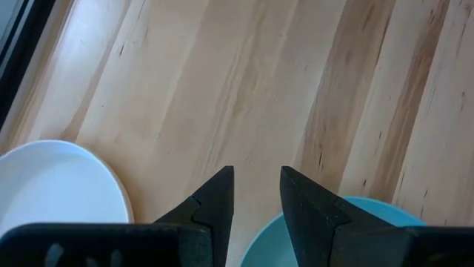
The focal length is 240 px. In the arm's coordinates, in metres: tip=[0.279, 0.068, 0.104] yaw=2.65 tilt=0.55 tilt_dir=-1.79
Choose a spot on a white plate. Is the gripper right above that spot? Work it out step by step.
White plate: pixel (61, 188)
Spot straight below the gripper: (270, 177)
Gap right in the image ~ -0.217 m
Gap up in the image ~ -0.010 m
Image right, in the arm's axes = (cos(yaw), sin(yaw)) = (cos(2.65), sin(2.65)) = (-0.882, 0.472)
Image up, in the arm's axes = (-sin(yaw), cos(yaw)) = (-0.472, -0.882)
Move = gap right * image right + gap up * image up = -0.217 * (-0.882, 0.472) + (-0.010) * (-0.472, -0.882) = (0.196, -0.094) m
Target = tip + move = (0.279, 0.068) + (0.196, -0.094) = (0.475, -0.026) m
Distance to move = sqrt(0.196**2 + (-0.094)**2) = 0.217 m
Lined up (within 0.02 m)? 0.217 >= 0.02, so no
